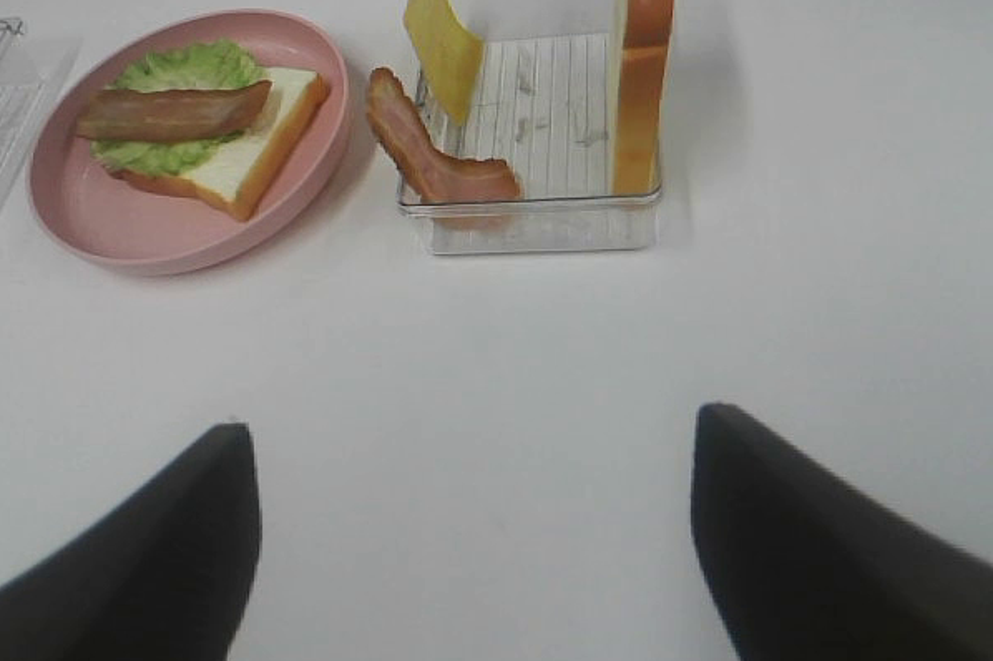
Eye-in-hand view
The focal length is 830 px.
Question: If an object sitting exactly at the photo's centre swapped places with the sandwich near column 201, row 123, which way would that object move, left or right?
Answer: Left

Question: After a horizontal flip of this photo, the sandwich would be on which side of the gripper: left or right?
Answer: Right

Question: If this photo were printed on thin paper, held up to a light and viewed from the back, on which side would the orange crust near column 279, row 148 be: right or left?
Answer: Right

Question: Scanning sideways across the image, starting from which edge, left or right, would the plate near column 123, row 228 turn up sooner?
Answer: Left

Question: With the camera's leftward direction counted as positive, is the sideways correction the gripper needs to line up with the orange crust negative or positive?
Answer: Positive

